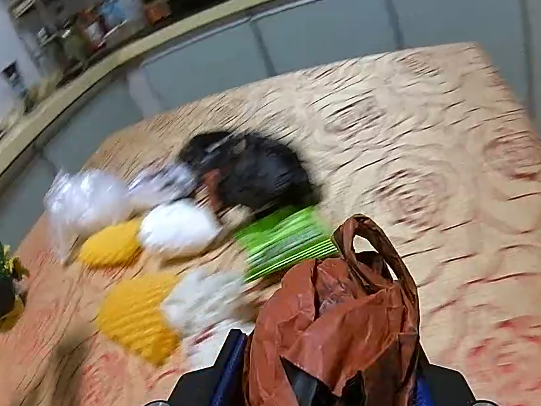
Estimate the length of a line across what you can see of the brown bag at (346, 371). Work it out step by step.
True size: about 4.4 cm
Endpoints: (246, 355), (413, 382)
Size in the image = sqrt((413 - 246)^2 + (382 - 355)^2) = 169 px
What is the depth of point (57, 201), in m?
0.327
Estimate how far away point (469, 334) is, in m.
0.180
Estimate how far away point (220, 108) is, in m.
0.515
